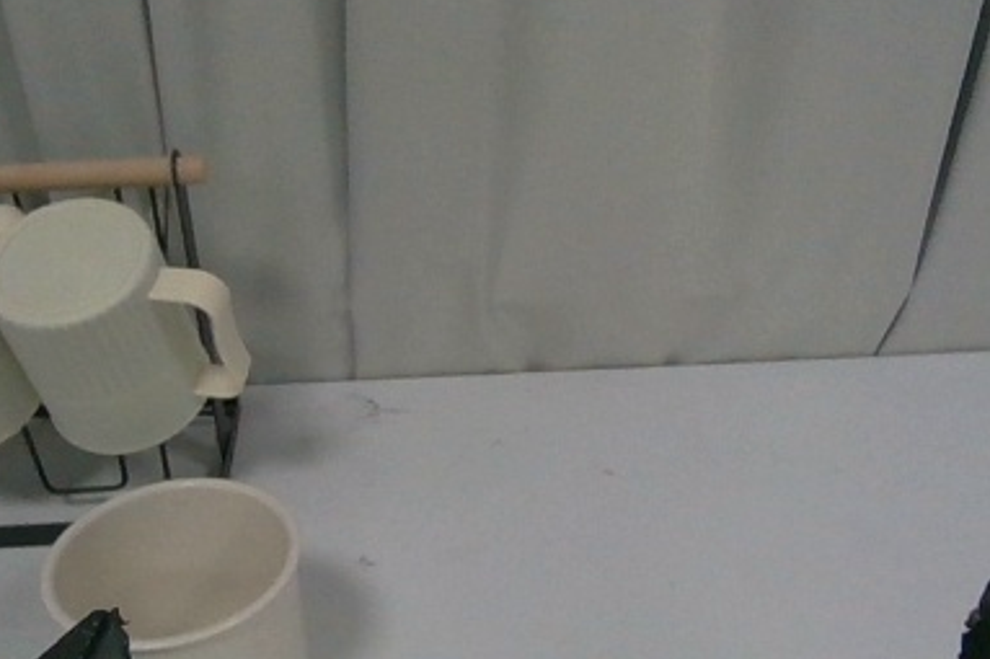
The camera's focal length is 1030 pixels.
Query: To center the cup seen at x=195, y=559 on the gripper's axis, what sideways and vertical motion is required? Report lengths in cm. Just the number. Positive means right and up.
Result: [-10.5, -21.2]
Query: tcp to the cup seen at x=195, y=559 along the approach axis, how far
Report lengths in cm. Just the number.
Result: 26.4
